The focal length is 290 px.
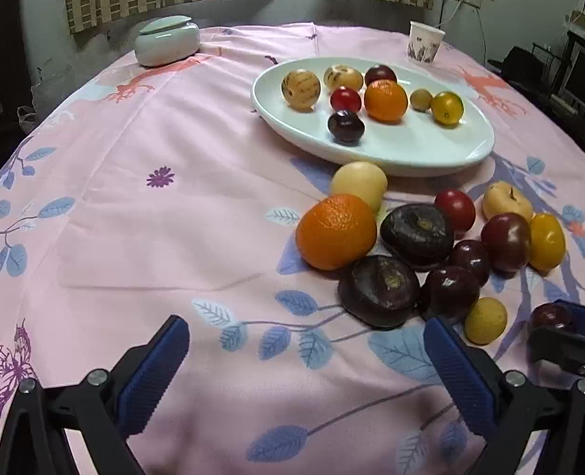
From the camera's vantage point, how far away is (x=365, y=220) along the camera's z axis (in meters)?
0.148

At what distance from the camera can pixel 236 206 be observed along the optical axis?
19.8 centimetres

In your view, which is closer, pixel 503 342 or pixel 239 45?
pixel 503 342

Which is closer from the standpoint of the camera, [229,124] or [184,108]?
[229,124]

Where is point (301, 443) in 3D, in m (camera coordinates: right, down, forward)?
(0.003, 0.088, 0.102)

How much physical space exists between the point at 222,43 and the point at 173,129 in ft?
1.242

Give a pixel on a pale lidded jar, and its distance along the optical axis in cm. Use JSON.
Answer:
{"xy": [168, 41], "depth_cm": 41.7}

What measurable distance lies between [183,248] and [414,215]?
5.71 inches

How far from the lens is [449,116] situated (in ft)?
0.864

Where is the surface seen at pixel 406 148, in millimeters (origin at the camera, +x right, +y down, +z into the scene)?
(105, -82, 246)

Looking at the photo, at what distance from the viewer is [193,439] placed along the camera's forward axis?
100 mm

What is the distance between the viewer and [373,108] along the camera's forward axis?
0.264 m

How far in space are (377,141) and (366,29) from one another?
611 millimetres

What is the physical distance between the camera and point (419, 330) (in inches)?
5.50

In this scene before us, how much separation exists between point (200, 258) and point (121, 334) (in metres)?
0.067

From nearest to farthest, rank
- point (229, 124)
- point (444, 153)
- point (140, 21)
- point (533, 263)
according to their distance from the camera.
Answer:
1. point (533, 263)
2. point (444, 153)
3. point (229, 124)
4. point (140, 21)

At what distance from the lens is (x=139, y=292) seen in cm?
15.3

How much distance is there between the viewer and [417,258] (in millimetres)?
157

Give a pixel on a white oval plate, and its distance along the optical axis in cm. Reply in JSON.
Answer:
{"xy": [413, 142], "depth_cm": 25.3}

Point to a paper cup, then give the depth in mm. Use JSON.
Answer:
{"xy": [425, 41], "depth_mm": 414}
